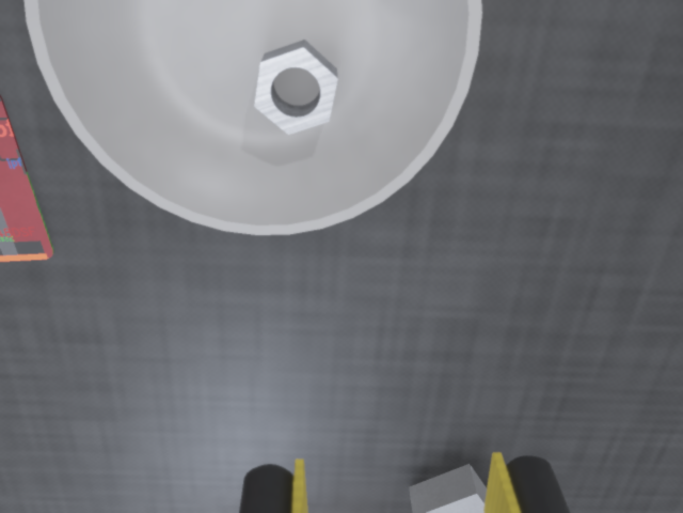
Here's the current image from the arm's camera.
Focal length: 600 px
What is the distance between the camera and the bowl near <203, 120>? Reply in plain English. The bowl near <203, 120> sits about 162 millimeters away.
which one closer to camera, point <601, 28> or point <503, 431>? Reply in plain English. Looks like point <601, 28>.
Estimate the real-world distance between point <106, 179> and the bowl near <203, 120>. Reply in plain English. The distance is about 37 millimeters.
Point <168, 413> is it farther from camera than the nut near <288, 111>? Yes
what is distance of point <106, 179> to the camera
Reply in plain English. I'd say 175 millimeters.
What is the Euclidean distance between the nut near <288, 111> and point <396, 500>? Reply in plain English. That's roughly 176 millimeters.
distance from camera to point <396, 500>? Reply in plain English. Looks like 253 millimeters.
